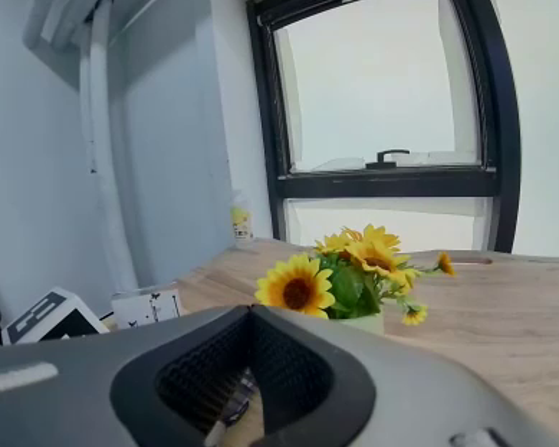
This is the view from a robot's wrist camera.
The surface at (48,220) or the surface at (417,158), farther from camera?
surface at (48,220)
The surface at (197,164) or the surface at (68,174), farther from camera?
surface at (68,174)
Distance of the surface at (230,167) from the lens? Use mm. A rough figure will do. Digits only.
699
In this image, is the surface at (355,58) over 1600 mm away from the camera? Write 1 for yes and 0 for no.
0
